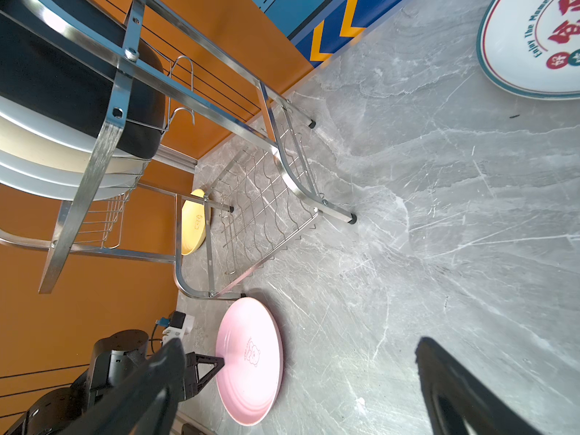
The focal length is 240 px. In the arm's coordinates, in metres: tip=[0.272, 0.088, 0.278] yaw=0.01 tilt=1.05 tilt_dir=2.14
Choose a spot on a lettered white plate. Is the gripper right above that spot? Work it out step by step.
Lettered white plate: pixel (555, 49)
Going straight down, the gripper lands at: (455, 320)
Offset right in the picture ≈ 0.153 m
Offset up in the picture ≈ 0.264 m
Picture right, in the arm's axes = (cos(yaw), sin(yaw)) = (cos(0.01), sin(0.01)) = (1.000, 0.010)
Picture up, in the arm's axes = (-sin(yaw), cos(yaw)) = (-0.010, 1.000)
Move = offset right × picture right + offset up × picture up = 0.153 × (1.000, 0.010) + 0.264 × (-0.010, 1.000) = (0.150, 0.266) m
Goal = tip + move = (0.272, 0.088) + (0.150, 0.266) = (0.422, 0.354) m
Length of the move = √(0.150² + 0.266²) = 0.305 m
Lined up (within 0.02 m)? 0.305 ≥ 0.02, so no
